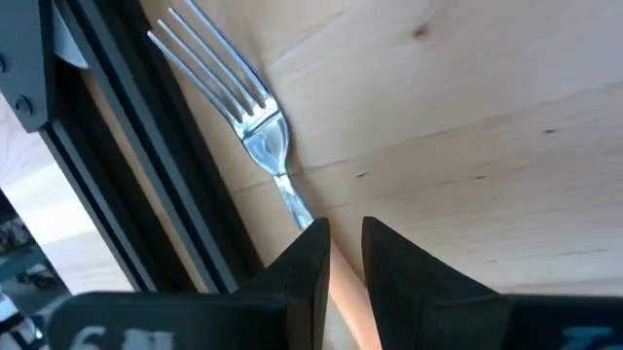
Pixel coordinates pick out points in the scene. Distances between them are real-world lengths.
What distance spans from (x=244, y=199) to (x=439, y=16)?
0.336 ft

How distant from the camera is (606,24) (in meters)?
0.077

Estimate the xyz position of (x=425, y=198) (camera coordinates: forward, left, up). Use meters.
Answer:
(0.111, -0.039, -0.007)

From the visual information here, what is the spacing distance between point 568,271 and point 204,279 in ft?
0.458

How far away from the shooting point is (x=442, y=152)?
10.3 cm

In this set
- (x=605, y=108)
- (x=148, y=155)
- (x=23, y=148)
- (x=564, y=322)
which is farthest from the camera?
(x=23, y=148)

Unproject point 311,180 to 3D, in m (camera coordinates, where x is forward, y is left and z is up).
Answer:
(0.125, 0.001, -0.001)

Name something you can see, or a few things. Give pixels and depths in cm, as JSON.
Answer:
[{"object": "fork", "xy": [255, 128], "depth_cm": 12.2}]

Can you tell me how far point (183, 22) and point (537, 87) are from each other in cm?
12.0

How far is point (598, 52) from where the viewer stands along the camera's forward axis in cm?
7.9

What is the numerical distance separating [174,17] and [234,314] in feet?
0.399

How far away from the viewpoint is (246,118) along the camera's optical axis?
123 millimetres

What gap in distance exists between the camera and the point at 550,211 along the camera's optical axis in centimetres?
9.7

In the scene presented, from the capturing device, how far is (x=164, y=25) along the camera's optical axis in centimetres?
11.2

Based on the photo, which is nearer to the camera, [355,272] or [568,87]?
[568,87]

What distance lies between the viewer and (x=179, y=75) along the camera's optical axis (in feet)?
0.428

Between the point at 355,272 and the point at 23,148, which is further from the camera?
the point at 23,148

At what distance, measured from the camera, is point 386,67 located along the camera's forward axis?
0.327ft
